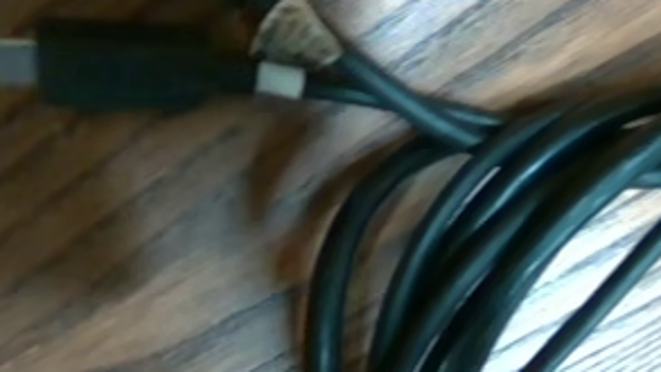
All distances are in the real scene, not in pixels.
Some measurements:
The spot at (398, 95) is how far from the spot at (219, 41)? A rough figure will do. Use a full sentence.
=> A straight line from the spot at (219, 41) to the spot at (398, 95) would be 3cm long.
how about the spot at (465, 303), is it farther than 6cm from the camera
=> Yes
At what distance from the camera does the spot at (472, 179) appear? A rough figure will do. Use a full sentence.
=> The distance from the camera to the spot at (472, 179) is 11cm.
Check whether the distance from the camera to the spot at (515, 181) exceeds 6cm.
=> Yes
